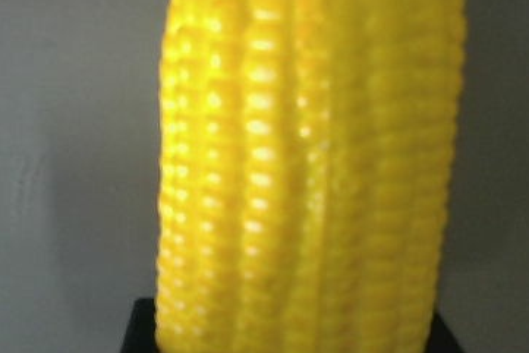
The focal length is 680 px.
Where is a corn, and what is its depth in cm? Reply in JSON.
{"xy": [311, 69], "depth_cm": 9.4}
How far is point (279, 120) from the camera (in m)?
0.096
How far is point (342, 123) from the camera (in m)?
0.095
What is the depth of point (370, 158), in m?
0.097
